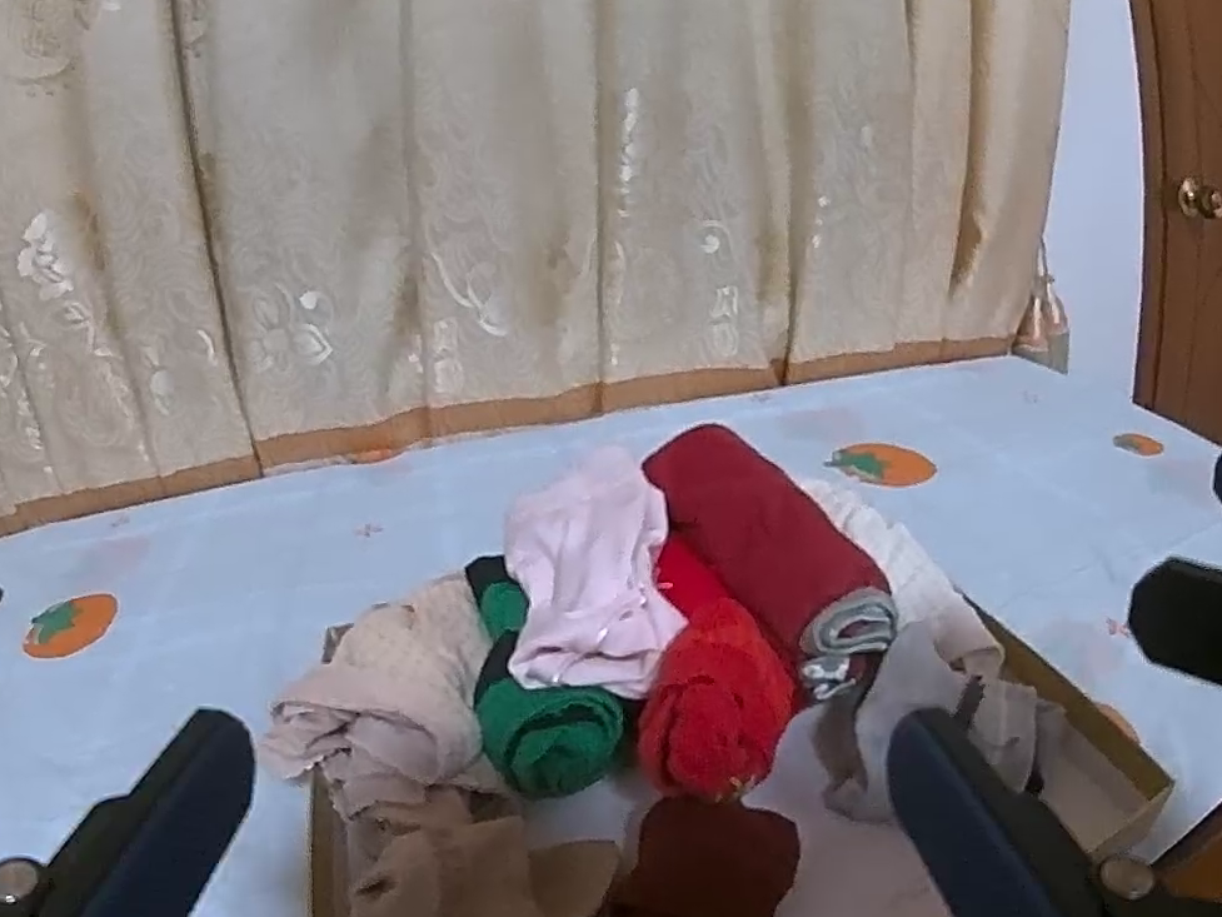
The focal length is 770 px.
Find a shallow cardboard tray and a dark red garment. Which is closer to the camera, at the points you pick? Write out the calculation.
Shallow cardboard tray: pixel (863, 915), depth: about 22.3 cm
Dark red garment: pixel (738, 508), depth: about 34.6 cm
Depths: 22.3 < 34.6
Answer: shallow cardboard tray
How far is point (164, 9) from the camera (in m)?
0.458
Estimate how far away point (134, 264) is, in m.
0.540
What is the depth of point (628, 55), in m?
0.562
